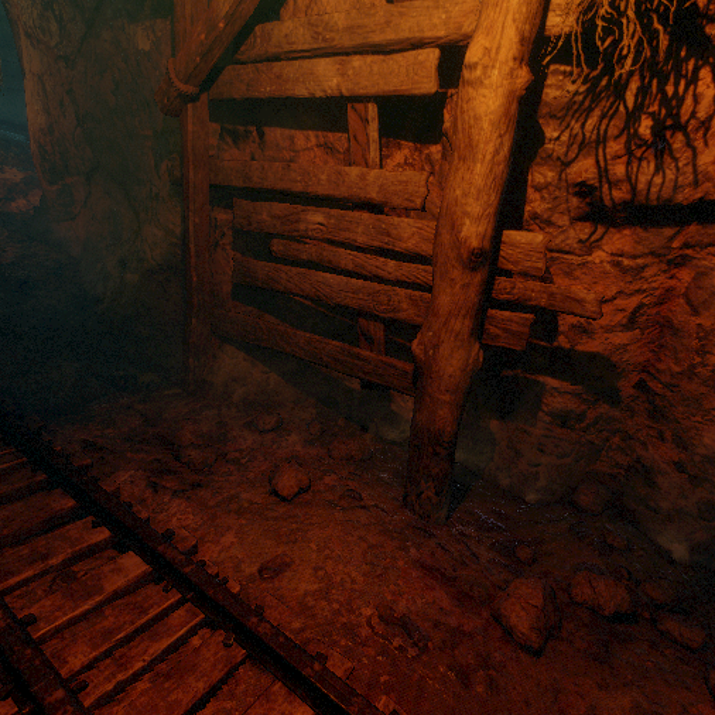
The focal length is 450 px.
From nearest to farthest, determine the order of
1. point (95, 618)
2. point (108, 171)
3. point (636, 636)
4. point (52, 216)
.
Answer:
point (95, 618) < point (636, 636) < point (108, 171) < point (52, 216)

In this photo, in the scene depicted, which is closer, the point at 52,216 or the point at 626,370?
the point at 626,370

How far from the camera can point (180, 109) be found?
3.73 metres

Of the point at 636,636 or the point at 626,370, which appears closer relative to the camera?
the point at 636,636

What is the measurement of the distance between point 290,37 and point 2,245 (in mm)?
5576

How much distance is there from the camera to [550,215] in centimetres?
297

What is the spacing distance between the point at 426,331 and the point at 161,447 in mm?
2487

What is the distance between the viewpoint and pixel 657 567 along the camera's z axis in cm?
306

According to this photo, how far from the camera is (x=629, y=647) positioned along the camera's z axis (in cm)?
247

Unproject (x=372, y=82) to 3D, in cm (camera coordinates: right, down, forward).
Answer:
(10, -186, 301)

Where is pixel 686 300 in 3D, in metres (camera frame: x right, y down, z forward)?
(2.06, -0.36, 2.77)

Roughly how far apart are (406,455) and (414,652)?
2.00m

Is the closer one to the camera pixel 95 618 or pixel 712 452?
pixel 95 618

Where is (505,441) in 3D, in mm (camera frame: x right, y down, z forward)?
(1258, 710, 3827)

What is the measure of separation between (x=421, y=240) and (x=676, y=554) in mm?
2857

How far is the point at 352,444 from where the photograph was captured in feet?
12.9

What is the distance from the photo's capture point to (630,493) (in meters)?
3.44

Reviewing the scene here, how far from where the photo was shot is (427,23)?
273 cm

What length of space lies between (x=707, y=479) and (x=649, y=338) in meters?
1.04

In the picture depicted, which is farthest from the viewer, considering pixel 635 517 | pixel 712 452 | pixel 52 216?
pixel 52 216

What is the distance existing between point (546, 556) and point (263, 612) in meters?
1.92

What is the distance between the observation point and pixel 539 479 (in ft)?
12.1

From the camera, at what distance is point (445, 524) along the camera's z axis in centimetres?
326
